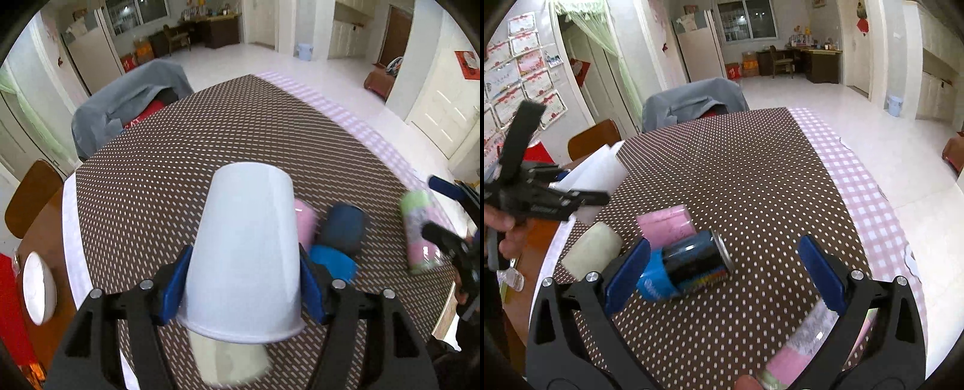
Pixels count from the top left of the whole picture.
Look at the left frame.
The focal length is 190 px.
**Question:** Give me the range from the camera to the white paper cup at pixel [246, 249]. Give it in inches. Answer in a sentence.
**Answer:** The white paper cup at pixel [246, 249] is at a depth of 3.0 inches.

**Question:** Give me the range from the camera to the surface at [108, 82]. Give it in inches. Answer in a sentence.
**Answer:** The surface at [108, 82] is at a depth of 83.2 inches.

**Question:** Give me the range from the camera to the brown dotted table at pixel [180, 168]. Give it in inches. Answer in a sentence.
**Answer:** The brown dotted table at pixel [180, 168] is at a depth of 12.8 inches.

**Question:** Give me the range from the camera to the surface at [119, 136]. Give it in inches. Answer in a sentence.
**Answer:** The surface at [119, 136] is at a depth of 15.7 inches.

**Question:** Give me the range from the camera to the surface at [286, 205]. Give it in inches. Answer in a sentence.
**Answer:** The surface at [286, 205] is at a depth of 3.7 inches.

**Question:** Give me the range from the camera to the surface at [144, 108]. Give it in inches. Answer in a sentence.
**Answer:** The surface at [144, 108] is at a depth of 21.5 inches.

